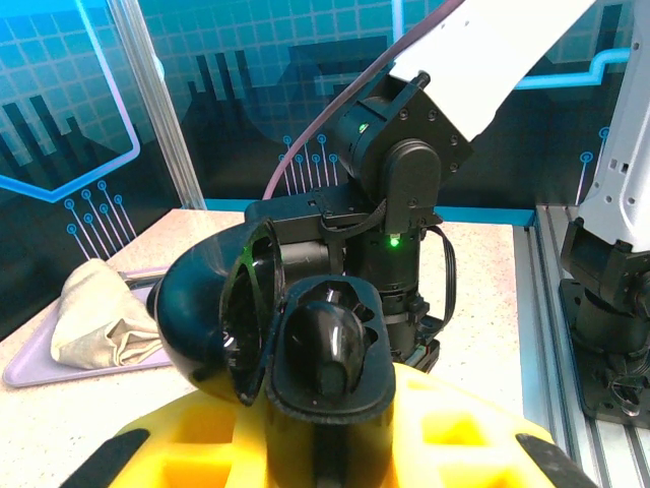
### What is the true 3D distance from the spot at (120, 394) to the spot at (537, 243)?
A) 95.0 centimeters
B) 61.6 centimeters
B

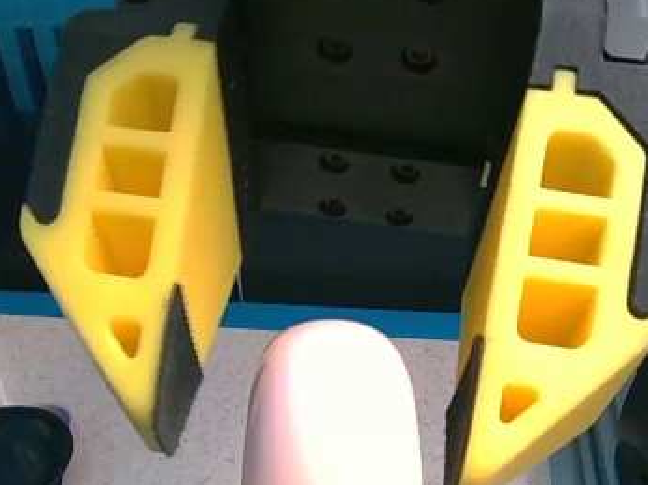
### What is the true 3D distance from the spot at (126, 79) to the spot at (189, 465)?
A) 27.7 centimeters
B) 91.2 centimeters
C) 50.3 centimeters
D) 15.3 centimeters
C

